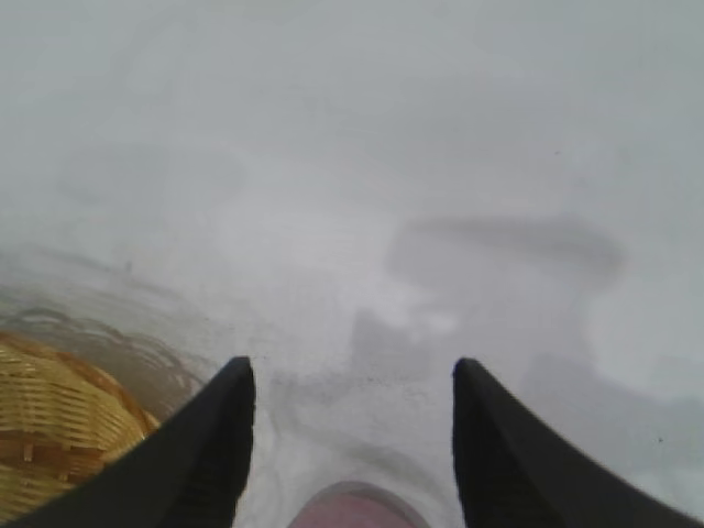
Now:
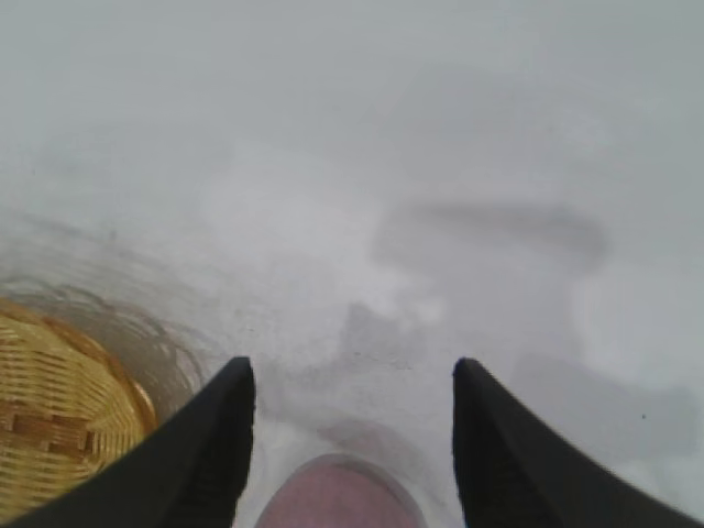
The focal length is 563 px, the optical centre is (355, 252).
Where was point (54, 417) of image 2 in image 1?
[72, 448]
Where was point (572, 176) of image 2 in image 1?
[579, 196]
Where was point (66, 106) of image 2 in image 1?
[81, 142]
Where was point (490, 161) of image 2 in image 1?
[496, 183]
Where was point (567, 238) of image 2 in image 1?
[576, 257]
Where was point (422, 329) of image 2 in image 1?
[434, 353]
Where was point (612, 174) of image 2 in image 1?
[619, 192]
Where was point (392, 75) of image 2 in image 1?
[396, 102]
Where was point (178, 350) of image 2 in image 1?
[193, 380]
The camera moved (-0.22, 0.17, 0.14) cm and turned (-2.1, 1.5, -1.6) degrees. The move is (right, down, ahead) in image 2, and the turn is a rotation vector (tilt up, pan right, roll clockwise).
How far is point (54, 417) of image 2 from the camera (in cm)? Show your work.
Match in image 1: (72, 448)
Lens distortion: small
With the camera's turn undone = (72, 448) rotated by (2.1, -1.5, 1.6) degrees = (52, 419)
Shift in x = 52 - 54 = -2 px, too small to triangulate
Estimated depth ≈ 23.5 cm
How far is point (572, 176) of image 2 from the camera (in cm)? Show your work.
Match in image 1: (579, 196)
Lens distortion: small
With the camera's turn undone = (579, 196) rotated by (2.1, -1.5, 1.6) degrees = (565, 182)
Shift in x = 565 - 572 = -7 px, too small to triangulate
Estimated depth ≈ 21.1 cm
